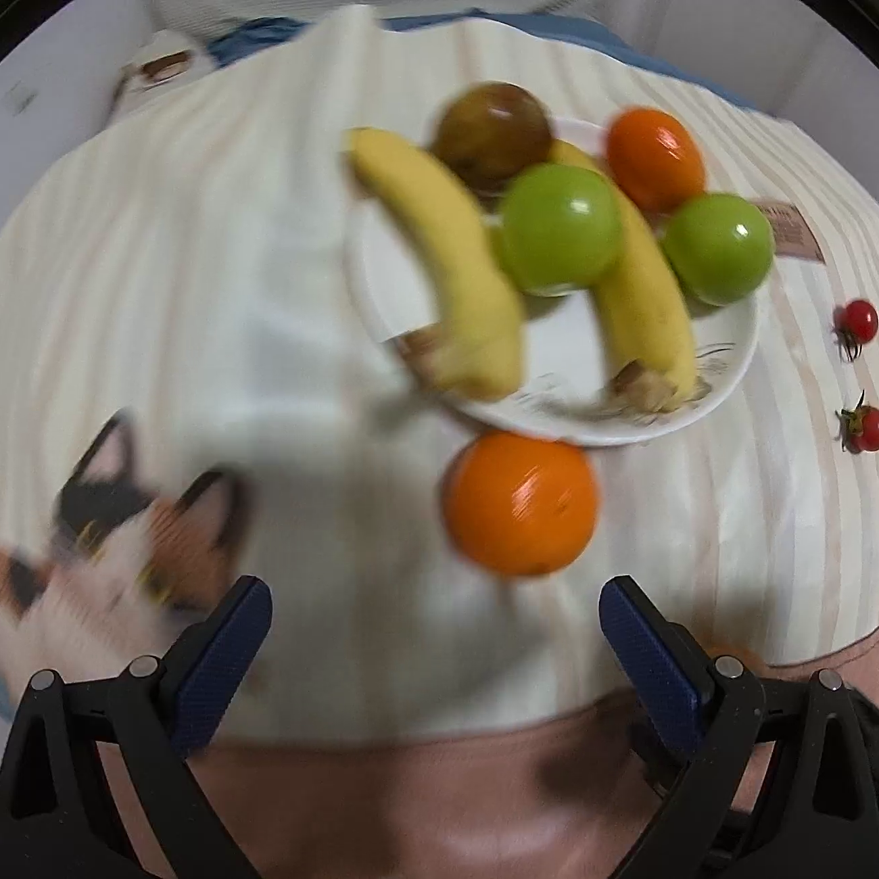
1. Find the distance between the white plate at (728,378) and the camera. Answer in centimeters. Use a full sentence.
The camera sees the white plate at (728,378) at a depth of 15 cm.
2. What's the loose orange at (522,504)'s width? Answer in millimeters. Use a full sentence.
The loose orange at (522,504) is roughly 60 mm across.
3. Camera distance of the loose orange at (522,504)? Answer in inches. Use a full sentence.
From where the picture was taken, the loose orange at (522,504) is about 6 in away.
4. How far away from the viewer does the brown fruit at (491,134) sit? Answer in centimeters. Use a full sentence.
The range from the camera to the brown fruit at (491,134) is 14 cm.
